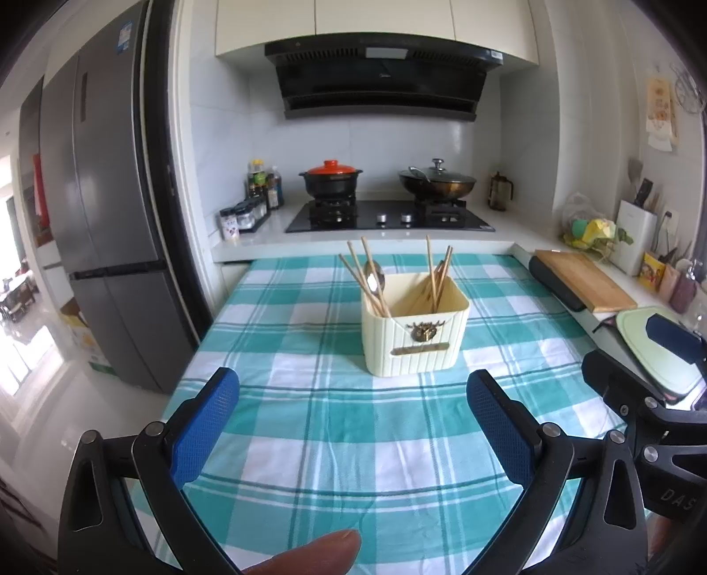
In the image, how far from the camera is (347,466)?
307mm

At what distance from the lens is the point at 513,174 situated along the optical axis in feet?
3.459

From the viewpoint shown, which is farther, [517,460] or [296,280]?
[296,280]

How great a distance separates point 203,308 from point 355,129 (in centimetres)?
103.3

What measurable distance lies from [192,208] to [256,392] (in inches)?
23.90

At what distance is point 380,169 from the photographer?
1239 millimetres

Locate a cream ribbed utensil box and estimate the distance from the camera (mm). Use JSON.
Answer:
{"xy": [415, 335], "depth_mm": 393}

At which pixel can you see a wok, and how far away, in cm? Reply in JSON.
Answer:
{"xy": [438, 183], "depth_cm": 88.5}

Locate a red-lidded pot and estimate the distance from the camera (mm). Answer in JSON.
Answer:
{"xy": [329, 179], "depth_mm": 946}

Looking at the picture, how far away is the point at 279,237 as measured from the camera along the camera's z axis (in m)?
0.876

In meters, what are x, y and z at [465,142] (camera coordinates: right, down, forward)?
(0.574, -0.758, 1.139)

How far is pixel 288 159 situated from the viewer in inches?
47.52

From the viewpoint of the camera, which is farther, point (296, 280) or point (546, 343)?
point (296, 280)

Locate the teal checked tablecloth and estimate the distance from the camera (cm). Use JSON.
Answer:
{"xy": [336, 425], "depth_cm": 36.5}

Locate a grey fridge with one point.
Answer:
[111, 221]

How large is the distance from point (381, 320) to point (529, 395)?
0.296 meters

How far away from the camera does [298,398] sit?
40.8 centimetres

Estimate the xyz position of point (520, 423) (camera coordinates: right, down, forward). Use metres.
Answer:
(0.055, 0.042, 0.068)

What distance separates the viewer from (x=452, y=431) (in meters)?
0.340

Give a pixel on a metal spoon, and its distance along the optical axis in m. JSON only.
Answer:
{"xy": [371, 281], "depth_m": 0.467}

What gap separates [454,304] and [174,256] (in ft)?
2.772

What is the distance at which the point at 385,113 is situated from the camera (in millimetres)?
1024

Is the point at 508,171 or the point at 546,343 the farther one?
the point at 508,171
